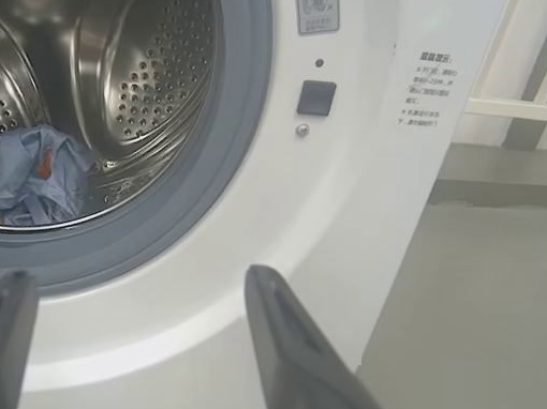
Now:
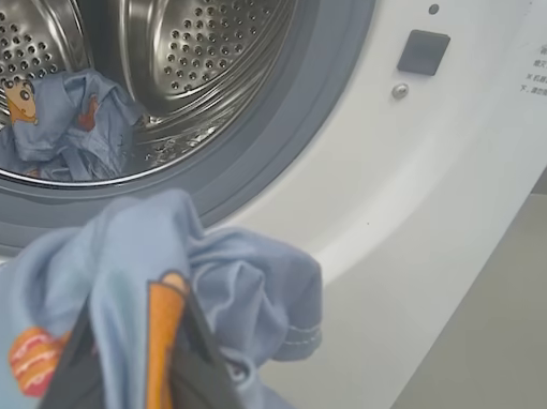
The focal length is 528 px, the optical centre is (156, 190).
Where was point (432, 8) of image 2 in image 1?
[318, 62]
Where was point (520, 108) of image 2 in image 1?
[401, 138]
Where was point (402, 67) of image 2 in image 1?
[301, 111]
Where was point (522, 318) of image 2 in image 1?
[470, 324]
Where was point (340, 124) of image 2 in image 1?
[256, 161]
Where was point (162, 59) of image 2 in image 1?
[113, 109]
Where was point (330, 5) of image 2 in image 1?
[233, 65]
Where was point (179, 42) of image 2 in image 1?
[128, 92]
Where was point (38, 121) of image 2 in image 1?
out of view
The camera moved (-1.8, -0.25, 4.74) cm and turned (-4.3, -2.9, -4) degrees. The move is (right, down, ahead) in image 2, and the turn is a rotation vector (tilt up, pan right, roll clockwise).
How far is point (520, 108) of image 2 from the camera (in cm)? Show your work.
Same point in image 1: (401, 138)
Lens distortion: too large to triangulate
Estimated depth ≈ 27.7 cm
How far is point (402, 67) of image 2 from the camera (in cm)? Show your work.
Same point in image 1: (301, 111)
Lens distortion: small
With the camera's turn undone = (301, 111) rotated by (4.3, 2.9, 4) degrees = (339, 80)
Shift in x = 339 - 402 = -63 px
Pixels from centre = 339 - 156 = 183 px
Depth = (focal length · move right - pixels from centre · move ahead) / shift = (528 · (-1.8) - 183 · 4.74) / (-63) = (-950.4 - 867.42) / (-63) = -1817.82 / (-63) = 28.9 cm
